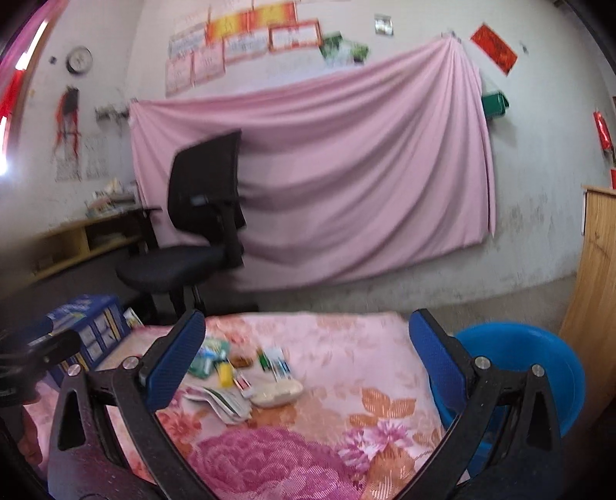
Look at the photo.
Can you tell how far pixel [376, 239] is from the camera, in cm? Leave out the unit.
102.6
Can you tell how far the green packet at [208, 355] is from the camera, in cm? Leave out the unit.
27.7
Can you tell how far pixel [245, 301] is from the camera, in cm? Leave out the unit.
128.1
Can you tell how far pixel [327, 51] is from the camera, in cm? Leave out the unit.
89.6
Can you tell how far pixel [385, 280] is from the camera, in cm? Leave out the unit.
115.2
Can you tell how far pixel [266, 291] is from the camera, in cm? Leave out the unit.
124.5
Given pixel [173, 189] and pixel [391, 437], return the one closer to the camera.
pixel [391, 437]
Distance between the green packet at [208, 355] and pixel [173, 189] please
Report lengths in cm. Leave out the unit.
100.4
